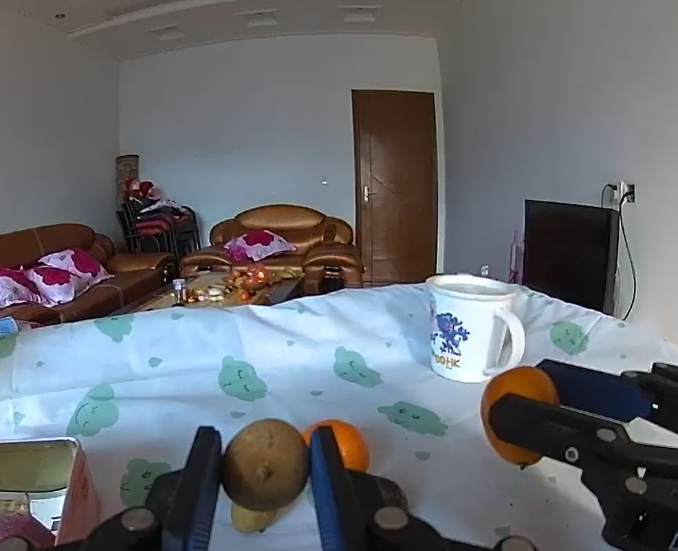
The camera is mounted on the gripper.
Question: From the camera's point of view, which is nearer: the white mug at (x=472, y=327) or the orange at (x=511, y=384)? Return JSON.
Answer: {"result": "orange"}

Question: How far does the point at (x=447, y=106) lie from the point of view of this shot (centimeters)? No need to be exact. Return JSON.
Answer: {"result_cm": 400}

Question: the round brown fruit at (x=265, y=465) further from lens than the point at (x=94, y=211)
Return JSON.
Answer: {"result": false}

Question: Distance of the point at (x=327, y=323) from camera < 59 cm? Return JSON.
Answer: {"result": true}

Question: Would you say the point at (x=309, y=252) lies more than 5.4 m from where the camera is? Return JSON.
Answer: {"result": false}

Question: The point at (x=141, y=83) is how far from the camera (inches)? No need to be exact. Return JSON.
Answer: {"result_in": 160}

